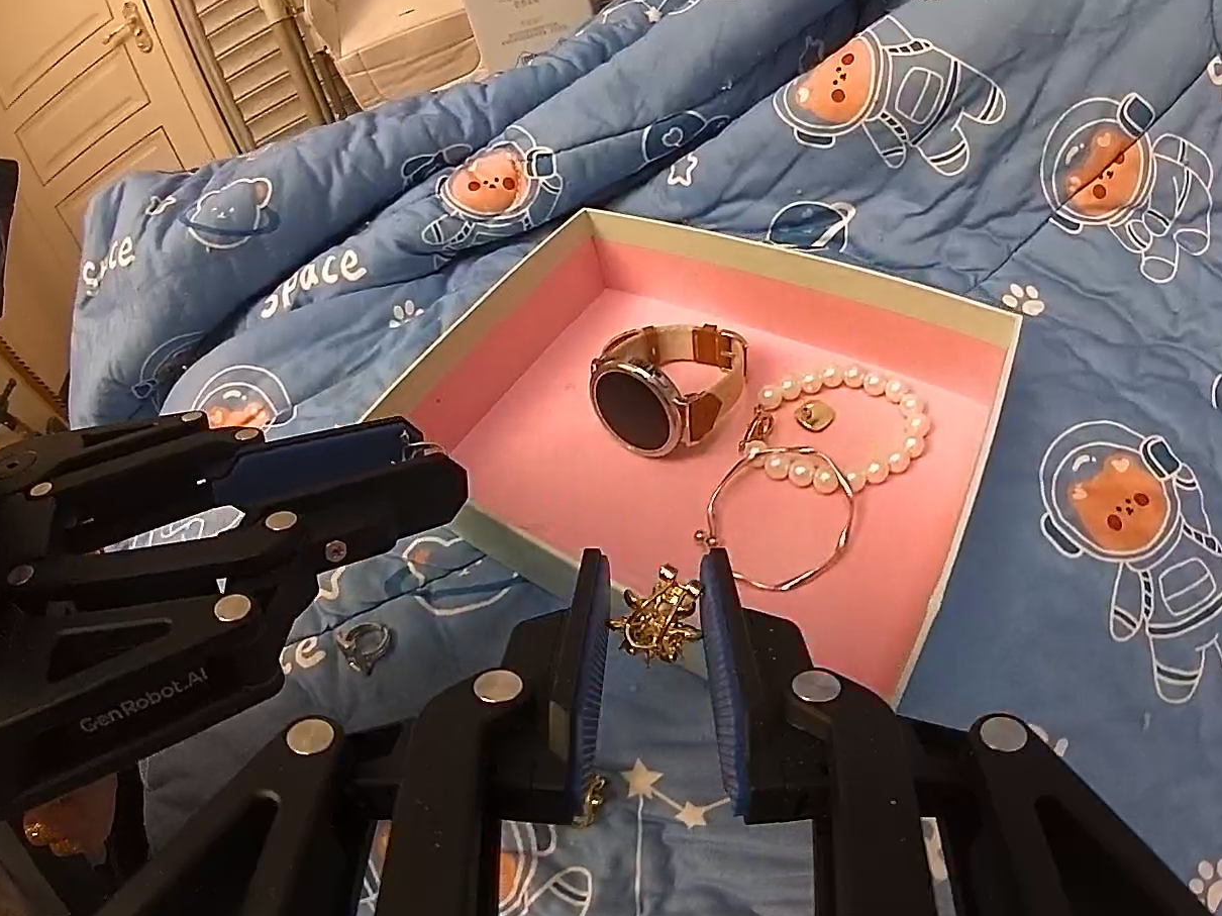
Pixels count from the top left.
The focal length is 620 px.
Flicking between left and right images of a stereo camera here, which would appear to jump less: the gold brooch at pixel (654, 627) or the watch?
A: the gold brooch
B: the watch
Answer: B
Suppose the picture is drawn on a screen starting at its bottom row. Which shows up first, the gold brooch or the watch?
A: the gold brooch
B: the watch
Answer: A
